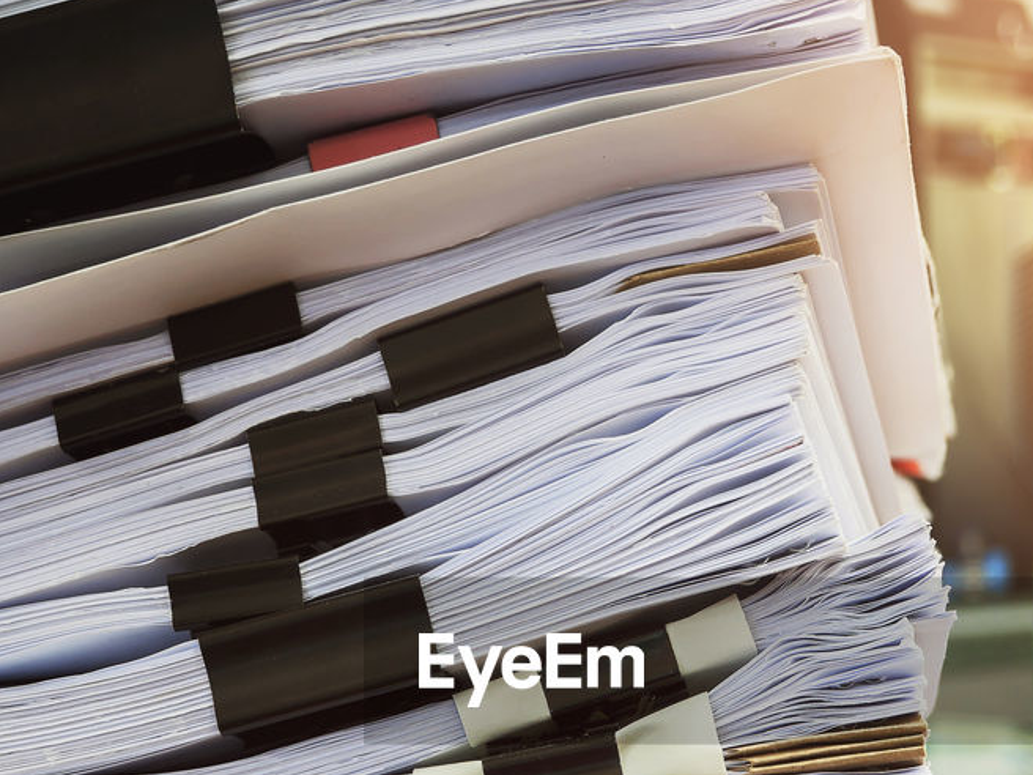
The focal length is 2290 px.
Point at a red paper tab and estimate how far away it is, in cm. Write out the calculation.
Pixel: (372, 140)
Edges: (311, 158), (435, 125)
Size in the image = sqrt((435 - 311)^2 + (158 - 125)^2) = 128 px
True size ≈ 2.0 cm
Depth = focal length * true size / size in the image = 2290 * 2.0 / 128 = 35.8 cm
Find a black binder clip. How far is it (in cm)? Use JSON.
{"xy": [60, 112], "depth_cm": 34.4}
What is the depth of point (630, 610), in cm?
33.6
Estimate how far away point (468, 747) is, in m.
0.338
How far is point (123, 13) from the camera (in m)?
0.344
